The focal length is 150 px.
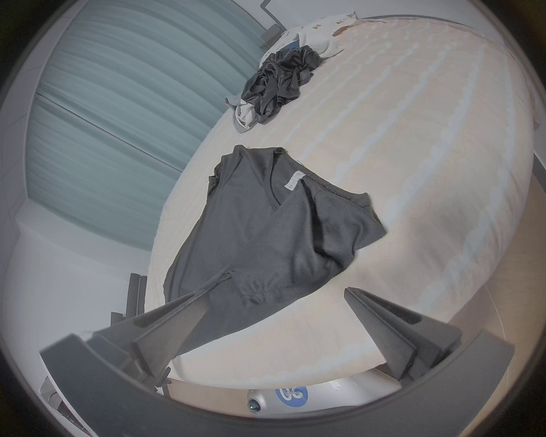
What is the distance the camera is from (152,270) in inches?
29.58

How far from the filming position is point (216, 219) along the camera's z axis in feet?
1.078

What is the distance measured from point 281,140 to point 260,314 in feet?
0.999

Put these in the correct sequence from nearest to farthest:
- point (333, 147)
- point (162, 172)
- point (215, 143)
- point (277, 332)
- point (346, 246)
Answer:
1. point (346, 246)
2. point (277, 332)
3. point (333, 147)
4. point (215, 143)
5. point (162, 172)

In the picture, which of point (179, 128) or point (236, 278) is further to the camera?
point (179, 128)

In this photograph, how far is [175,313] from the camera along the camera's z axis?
54mm

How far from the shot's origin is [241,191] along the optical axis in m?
0.297

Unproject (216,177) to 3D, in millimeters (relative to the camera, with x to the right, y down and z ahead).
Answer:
(-168, -123, 413)

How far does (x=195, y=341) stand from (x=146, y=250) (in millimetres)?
2595

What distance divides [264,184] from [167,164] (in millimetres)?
1638

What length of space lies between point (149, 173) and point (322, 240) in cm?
188.5

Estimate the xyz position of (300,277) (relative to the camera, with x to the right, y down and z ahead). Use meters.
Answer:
(0.027, 0.057, 0.136)

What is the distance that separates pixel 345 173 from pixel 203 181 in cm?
52.8

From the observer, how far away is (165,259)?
1.877ft

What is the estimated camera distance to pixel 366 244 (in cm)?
11.5

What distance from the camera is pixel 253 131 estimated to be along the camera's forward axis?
1.293 ft

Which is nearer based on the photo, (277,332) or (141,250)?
(277,332)

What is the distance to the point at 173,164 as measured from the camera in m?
1.354

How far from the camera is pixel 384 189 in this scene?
12.6 centimetres

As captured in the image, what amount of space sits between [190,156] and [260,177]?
5.059 ft

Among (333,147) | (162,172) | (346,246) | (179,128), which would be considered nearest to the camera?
(346,246)

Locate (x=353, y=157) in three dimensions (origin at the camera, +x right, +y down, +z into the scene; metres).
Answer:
(0.101, -0.077, 0.162)

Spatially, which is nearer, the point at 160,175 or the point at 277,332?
the point at 277,332
